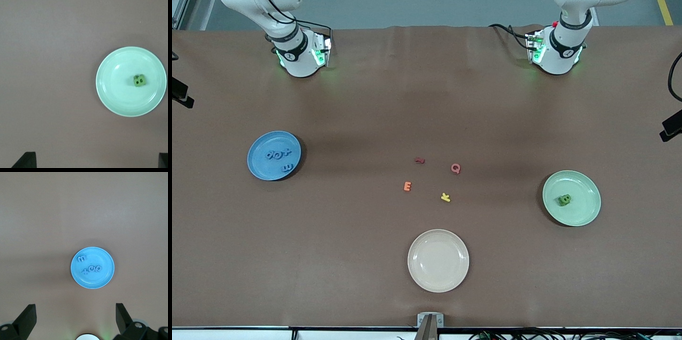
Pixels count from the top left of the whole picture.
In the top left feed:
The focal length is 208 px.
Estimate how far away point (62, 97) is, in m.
0.630
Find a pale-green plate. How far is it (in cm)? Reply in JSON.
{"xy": [119, 95], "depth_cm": 61.8}
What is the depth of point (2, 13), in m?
0.605
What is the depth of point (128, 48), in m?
0.579
